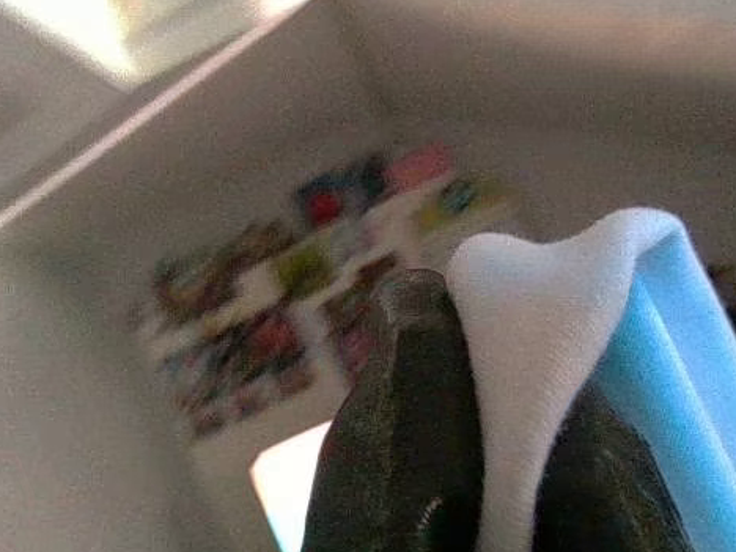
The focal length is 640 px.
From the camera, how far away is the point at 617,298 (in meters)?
0.070

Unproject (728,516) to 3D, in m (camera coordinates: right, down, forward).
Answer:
(0.045, 0.030, 0.077)

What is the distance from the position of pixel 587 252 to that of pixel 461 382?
2.4cm

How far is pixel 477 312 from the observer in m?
0.073

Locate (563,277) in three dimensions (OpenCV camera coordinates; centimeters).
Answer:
(2.3, 0.0, 7.3)

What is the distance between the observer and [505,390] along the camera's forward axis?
0.209ft

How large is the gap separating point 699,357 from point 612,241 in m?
0.032

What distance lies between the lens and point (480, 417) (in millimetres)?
64

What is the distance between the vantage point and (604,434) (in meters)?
0.061

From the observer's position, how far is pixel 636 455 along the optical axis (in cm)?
6.2

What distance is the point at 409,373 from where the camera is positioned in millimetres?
68

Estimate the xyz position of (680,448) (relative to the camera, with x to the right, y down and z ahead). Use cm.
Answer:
(3.9, 2.2, 7.8)

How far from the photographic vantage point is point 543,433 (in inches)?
2.34

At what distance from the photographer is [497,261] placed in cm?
8.1
